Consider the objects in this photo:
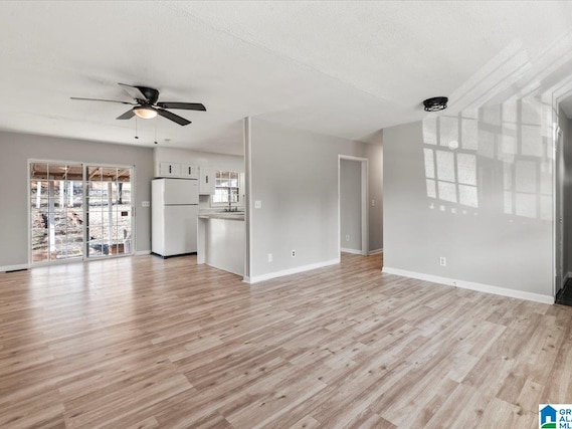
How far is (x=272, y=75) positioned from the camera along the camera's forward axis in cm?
298

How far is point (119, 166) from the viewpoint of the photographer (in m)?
6.60

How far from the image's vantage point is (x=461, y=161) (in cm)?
419

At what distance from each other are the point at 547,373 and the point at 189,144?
653 centimetres

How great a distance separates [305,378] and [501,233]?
3.36 metres

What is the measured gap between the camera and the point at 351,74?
2.99 metres

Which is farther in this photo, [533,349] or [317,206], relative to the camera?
[317,206]

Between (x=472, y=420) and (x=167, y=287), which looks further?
(x=167, y=287)

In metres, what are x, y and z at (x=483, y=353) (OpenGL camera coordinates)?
(1.60, -1.13, -2.44)

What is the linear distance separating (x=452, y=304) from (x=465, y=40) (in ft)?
9.08

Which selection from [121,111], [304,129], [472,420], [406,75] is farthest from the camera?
[304,129]

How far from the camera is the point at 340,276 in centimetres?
482

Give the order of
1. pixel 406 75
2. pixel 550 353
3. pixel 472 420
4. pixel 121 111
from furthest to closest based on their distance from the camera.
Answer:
pixel 121 111, pixel 406 75, pixel 550 353, pixel 472 420

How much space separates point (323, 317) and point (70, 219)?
228 inches

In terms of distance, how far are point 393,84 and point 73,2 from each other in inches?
113

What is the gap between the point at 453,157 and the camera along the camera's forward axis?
426 cm

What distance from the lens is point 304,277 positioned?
479 centimetres

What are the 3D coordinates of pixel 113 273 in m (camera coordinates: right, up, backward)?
(-3.03, -1.04, -5.15)

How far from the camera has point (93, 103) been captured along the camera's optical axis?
3.77 m

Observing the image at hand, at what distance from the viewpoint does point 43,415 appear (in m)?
1.71

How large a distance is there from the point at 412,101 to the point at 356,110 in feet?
2.34

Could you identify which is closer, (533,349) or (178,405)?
(178,405)

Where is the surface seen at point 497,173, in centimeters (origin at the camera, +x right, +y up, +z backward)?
(275, 54, -392)
